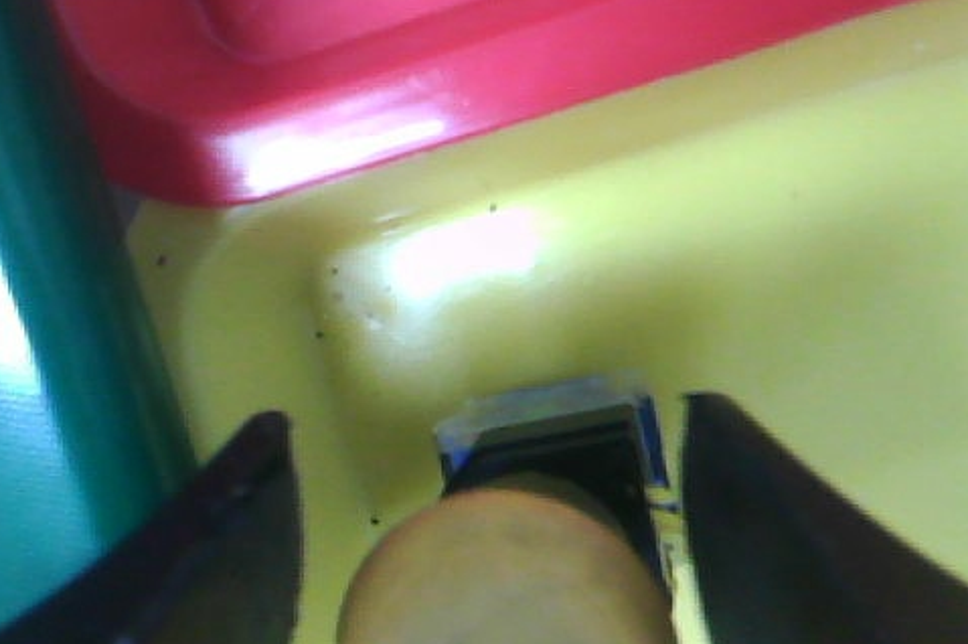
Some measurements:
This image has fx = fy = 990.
1. Advance the TCP 33 mm along its approach direction: would it remain short of the yellow tray at 890,274? Answer in JSON.
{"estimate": true}
2. So how far away from us is the yellow button at 519,616 in this picture? I need it in mm. Roughly is fine. Answer in JSON.
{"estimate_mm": 109}
3. The yellow tray at 890,274 - right of the hand or not? Answer in JSON.
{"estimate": true}
4. From the jaws, how far left or right is the yellow button at 519,616? I need it in mm. Roughly is fine. Answer in JSON. Positive means left.
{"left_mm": -2}
